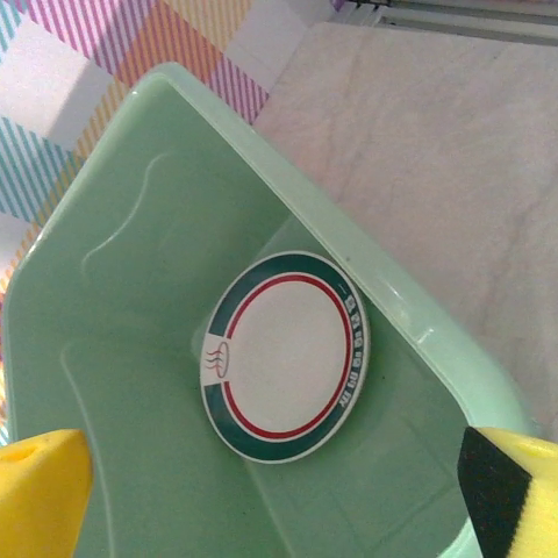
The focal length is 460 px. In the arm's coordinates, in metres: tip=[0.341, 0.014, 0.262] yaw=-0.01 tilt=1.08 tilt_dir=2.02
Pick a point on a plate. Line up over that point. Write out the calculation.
Plate: at (285, 357)
Where the gripper would land: (548, 480)
Offset right in the picture ~ -0.175 m
Offset up in the picture ~ 0.103 m
Picture right, in the arm's axes = (cos(yaw), sin(yaw)) = (cos(-0.01), sin(-0.01)) = (1.000, -0.010)
Picture up, in the arm's axes = (-sin(yaw), cos(yaw)) = (0.010, 1.000)
Move = offset right * picture right + offset up * picture up = -0.175 * (1.000, -0.010) + 0.103 * (0.010, 1.000) = (-0.174, 0.105) m
Target = tip + move = (0.341, 0.014) + (-0.174, 0.105) = (0.167, 0.119) m
Distance to move = sqrt((-0.174)**2 + 0.105**2) = 0.203 m
Lined up before moving (within 0.02 m)? 0.203 >= 0.02, so no
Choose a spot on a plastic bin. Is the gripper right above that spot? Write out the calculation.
Plastic bin: at (181, 197)
Where the gripper would land: (548, 480)
Offset right in the picture ~ -0.205 m
Offset up in the picture ~ 0.232 m
Picture right, in the arm's axes = (cos(yaw), sin(yaw)) = (cos(-0.01), sin(-0.01)) = (1.000, -0.010)
Picture up, in the arm's axes = (-sin(yaw), cos(yaw)) = (0.010, 1.000)
Move = offset right * picture right + offset up * picture up = -0.205 * (1.000, -0.010) + 0.232 * (0.010, 1.000) = (-0.203, 0.234) m
Target = tip + move = (0.341, 0.014) + (-0.203, 0.234) = (0.138, 0.248) m
Distance to move = sqrt((-0.203)**2 + 0.234**2) = 0.310 m
Lined up (within 0.02 m)? 0.310 >= 0.02, so no
